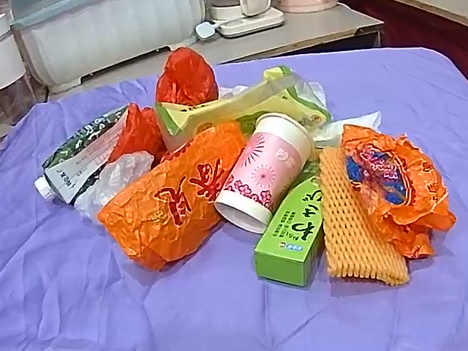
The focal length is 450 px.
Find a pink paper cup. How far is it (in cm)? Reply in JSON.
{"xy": [269, 171], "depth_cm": 35.4}
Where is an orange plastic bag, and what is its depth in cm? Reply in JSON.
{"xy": [170, 204], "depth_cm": 34.3}
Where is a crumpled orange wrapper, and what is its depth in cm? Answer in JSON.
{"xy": [397, 186], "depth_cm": 35.9}
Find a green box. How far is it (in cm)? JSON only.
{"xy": [295, 233], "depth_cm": 33.9}
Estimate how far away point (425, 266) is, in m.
0.34
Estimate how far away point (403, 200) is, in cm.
34.7
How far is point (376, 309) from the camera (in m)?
0.32
